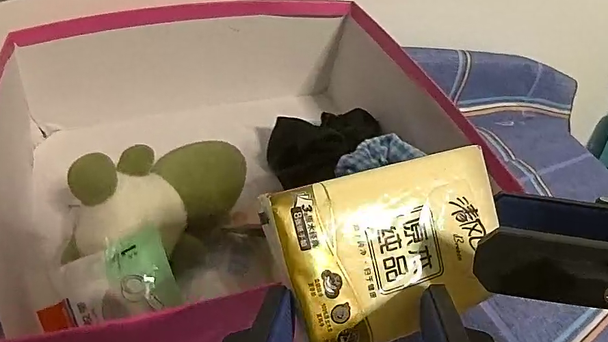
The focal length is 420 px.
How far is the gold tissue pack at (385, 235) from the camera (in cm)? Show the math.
Actual size ≈ 5.2 cm
Endpoints: (369, 171), (410, 335)
Size in the image = sqrt((410 - 369)^2 + (335 - 171)^2) = 169 px
Depth = focal length * actual size / size in the image = 420 * 5.2 / 169 = 12.9 cm
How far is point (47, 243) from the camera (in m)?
0.230
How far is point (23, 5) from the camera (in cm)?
22.8
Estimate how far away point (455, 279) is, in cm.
12.9
